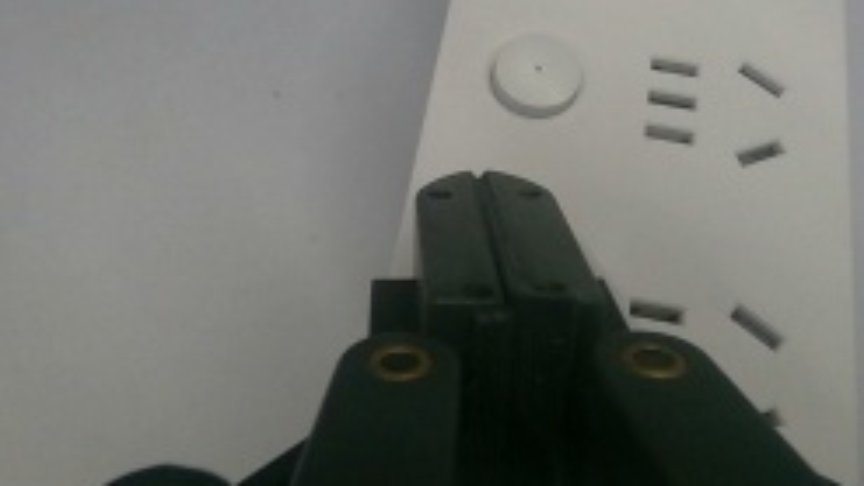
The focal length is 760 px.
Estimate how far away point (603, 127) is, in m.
0.12
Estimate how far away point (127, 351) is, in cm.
13.9
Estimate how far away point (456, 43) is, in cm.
13.1
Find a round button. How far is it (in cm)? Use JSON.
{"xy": [536, 78], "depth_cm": 12.6}
